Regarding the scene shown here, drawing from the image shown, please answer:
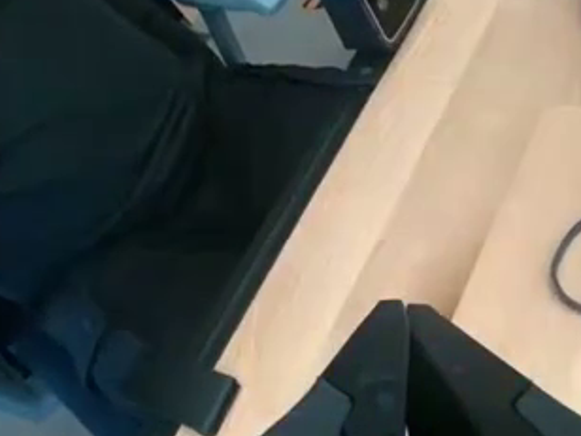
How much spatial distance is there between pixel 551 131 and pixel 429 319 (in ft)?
0.641

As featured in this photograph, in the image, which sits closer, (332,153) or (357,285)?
(357,285)

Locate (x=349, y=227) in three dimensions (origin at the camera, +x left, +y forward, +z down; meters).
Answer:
(-0.028, 0.279, 0.004)

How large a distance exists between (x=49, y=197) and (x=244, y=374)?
1.531 feet

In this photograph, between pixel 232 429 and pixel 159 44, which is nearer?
pixel 232 429

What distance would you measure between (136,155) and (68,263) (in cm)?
14.1

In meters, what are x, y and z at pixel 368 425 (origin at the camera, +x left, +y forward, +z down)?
(-0.008, 0.062, 0.021)

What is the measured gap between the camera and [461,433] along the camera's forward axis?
0.068 m

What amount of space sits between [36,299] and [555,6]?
636 mm

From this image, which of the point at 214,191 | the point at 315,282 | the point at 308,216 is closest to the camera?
the point at 315,282

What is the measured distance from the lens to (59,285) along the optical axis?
0.718m

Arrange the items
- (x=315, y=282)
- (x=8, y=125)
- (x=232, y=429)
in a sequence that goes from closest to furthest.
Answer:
1. (x=232, y=429)
2. (x=315, y=282)
3. (x=8, y=125)

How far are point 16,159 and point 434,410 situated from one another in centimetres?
62.9

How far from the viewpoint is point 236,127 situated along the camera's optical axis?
78.1 centimetres

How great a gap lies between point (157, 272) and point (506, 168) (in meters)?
0.495

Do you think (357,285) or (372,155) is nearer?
(357,285)

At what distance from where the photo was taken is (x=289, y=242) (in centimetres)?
29.1

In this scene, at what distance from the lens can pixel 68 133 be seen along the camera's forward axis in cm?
65.5

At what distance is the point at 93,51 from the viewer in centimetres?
66.7

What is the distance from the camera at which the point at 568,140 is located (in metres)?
0.252

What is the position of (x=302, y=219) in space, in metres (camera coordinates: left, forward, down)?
(-0.007, 0.295, 0.001)

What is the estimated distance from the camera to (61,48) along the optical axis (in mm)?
641

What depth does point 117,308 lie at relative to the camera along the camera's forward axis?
2.242 feet
